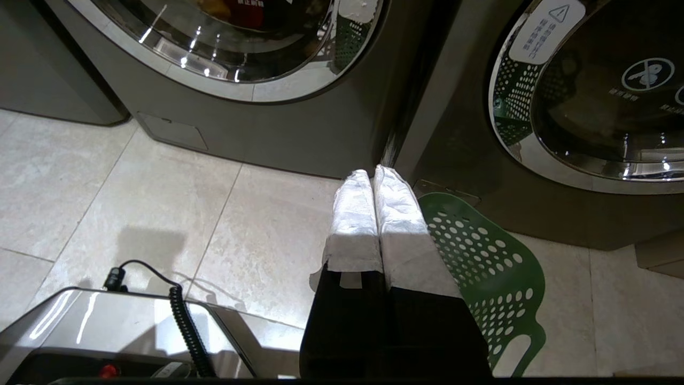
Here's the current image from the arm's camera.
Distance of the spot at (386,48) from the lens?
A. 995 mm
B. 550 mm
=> B
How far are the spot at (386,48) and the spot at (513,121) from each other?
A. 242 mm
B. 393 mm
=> A
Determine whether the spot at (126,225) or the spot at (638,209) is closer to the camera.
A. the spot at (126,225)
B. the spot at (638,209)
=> B
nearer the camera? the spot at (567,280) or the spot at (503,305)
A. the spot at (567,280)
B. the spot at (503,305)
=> B
